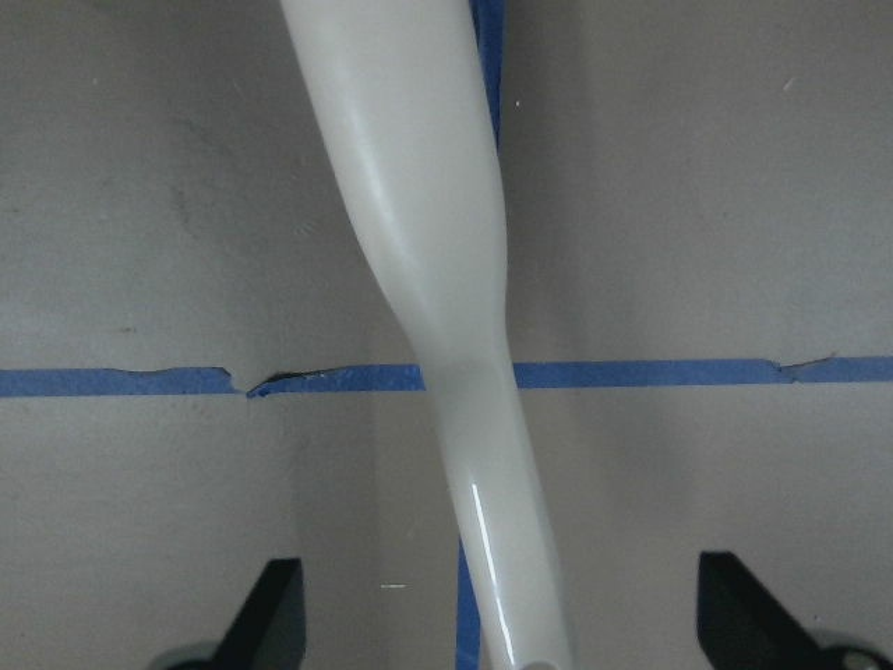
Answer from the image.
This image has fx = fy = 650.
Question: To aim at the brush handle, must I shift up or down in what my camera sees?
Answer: Up.

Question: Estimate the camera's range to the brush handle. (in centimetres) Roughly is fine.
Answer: 14 cm.

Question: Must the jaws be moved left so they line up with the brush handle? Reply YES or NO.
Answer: YES.

